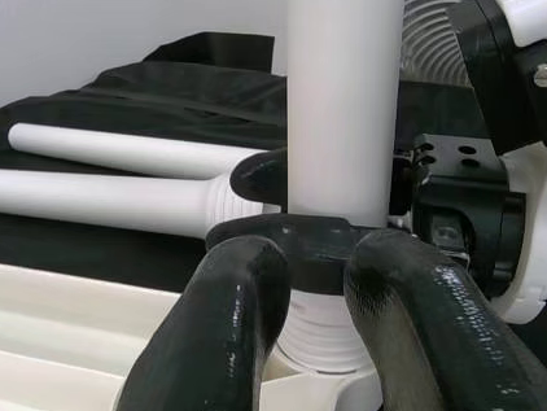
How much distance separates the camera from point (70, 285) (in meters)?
0.261

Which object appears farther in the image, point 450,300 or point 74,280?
point 74,280

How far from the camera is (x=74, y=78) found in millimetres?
666

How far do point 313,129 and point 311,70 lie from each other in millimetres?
20

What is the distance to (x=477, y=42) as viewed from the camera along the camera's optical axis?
157mm

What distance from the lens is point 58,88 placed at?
2.123 ft

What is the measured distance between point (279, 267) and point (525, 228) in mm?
119

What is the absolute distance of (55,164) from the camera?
1.530 feet

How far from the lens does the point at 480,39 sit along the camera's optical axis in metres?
0.156

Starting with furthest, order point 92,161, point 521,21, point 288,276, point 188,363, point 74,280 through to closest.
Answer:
1. point 92,161
2. point 74,280
3. point 521,21
4. point 288,276
5. point 188,363

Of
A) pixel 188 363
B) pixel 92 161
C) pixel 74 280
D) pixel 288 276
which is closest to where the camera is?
pixel 188 363

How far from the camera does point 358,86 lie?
0.179m

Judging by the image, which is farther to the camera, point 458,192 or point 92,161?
point 92,161

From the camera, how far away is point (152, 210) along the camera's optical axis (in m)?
0.320

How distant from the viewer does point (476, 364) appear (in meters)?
0.060

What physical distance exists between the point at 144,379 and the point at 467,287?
0.044 m

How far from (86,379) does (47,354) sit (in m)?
0.037

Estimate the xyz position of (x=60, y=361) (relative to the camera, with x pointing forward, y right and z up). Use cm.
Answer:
(25.5, -10.5, -7.7)

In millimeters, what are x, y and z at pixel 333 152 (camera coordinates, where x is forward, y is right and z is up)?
(183, 21, 18)

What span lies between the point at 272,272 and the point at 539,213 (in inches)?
4.69

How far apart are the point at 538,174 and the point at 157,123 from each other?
1.380ft

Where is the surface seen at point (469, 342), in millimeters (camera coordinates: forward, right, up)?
(62, 23, -16)

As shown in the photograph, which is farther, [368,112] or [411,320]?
[368,112]
